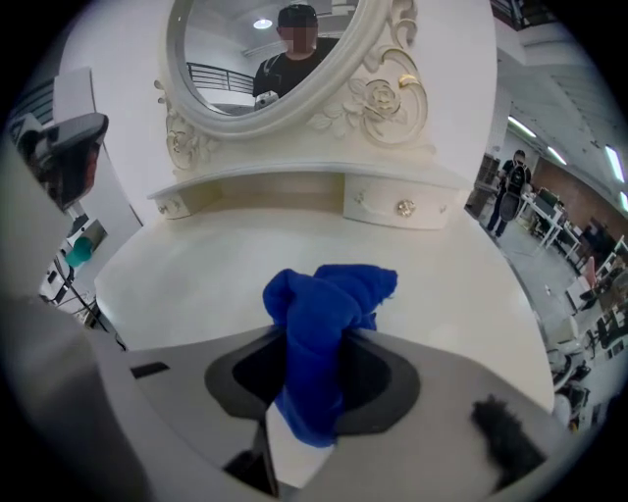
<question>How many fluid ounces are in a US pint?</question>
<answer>16 US fluid ounces</answer>
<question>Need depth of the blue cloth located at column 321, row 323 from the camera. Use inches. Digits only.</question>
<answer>3.3</answer>
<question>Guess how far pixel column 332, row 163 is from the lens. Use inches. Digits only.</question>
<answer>6.6</answer>
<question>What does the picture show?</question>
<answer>A gripper holds a blue cloth over a cream vanity table with an ornate mirror, with a cluttered workspace in the background.</answer>
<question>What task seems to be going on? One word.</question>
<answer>Wiping</answer>
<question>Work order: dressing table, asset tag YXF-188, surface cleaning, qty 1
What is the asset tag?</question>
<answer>The asset tag is YXF-188.</answer>
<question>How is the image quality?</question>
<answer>Bright, with fisheye distortion and dark corners</answer>
